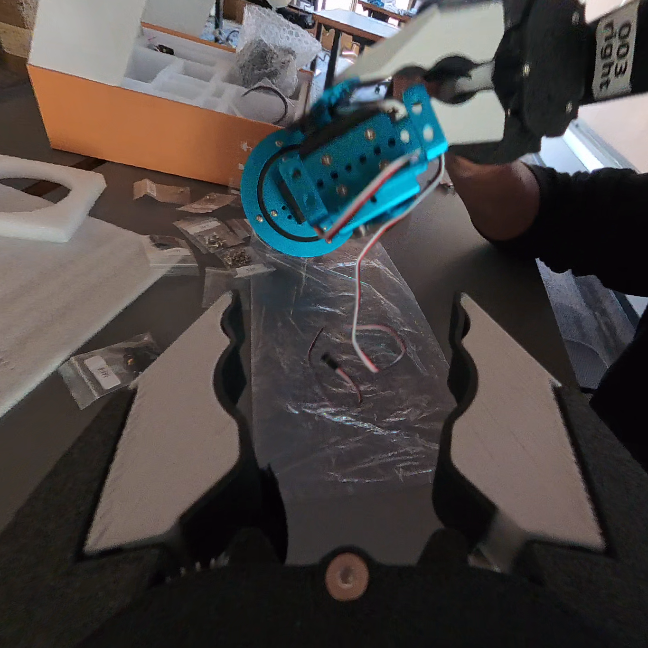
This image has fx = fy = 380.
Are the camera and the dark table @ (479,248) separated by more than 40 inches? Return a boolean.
False
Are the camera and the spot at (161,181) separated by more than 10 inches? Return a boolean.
True
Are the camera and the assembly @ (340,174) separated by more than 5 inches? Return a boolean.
True
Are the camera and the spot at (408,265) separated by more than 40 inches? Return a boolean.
False
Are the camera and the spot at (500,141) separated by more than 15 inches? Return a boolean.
False
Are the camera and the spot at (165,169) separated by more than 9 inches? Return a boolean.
True
